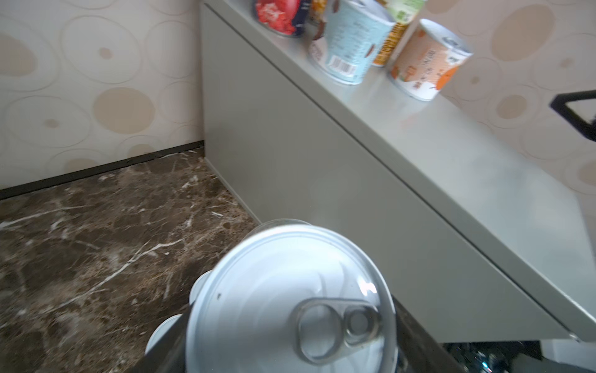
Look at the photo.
Next, the distance between the held can near x=290, y=297 and the surface at x=247, y=263. Roughly is fine. Answer in a sentence. -> The distance separating the held can near x=290, y=297 and the surface at x=247, y=263 is roughly 2 centimeters.
I'd like the distance from the camera to the held can near x=290, y=297. Roughly is fine. Answer in a sentence. -> Looking through the camera, the held can near x=290, y=297 is about 7 centimeters away.
distance the surface at x=70, y=75 and the surface at x=385, y=218
Roughly is fine. Answer in a sentence. -> Between the surface at x=70, y=75 and the surface at x=385, y=218, the distance is 53 centimeters.
I'd like the distance from the camera to the surface at x=518, y=119. Roughly is fine. Answer in a sentence. -> The surface at x=518, y=119 sits 55 centimeters from the camera.
What's the z-distance of the surface at x=385, y=218 from the camera? Roughly is fine. Answer in a sentence. -> The distance between the lens and the surface at x=385, y=218 is 24 centimeters.
I'd like the distance from the camera to the surface at x=345, y=322. Roughly is fine. Answer in a sentence. -> Measured from the camera, the surface at x=345, y=322 is 7 centimeters away.
